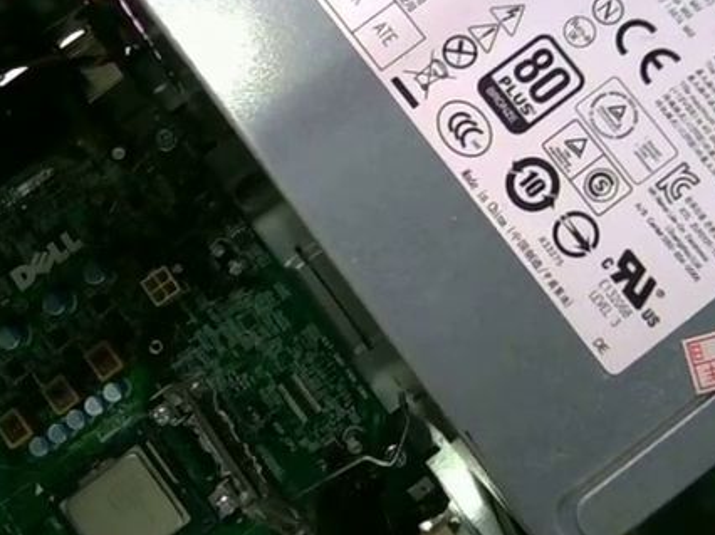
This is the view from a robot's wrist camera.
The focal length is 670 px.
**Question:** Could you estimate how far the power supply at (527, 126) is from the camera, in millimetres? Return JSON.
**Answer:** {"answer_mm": 86}

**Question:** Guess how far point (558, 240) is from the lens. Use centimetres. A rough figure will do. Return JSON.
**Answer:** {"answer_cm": 9}

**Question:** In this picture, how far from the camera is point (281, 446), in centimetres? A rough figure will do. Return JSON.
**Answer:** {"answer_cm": 22}

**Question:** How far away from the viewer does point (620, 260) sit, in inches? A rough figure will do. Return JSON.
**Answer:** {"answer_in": 3}

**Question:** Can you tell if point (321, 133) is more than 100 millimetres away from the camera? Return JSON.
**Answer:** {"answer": false}

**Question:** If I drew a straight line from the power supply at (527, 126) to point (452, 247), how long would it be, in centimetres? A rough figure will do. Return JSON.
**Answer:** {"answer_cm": 2}

